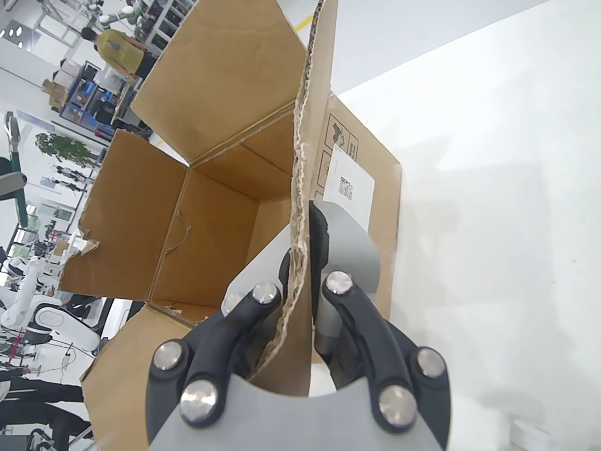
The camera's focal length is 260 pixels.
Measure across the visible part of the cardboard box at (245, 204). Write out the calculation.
Real span: about 37.6 cm
Opposite edges: (94, 247), (397, 162)
Span in pixels = sqrt((397 - 94)^2 + (247 - 162)^2) = 315 px
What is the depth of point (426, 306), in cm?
26.6
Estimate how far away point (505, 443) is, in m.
0.189
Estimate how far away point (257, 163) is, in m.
0.370
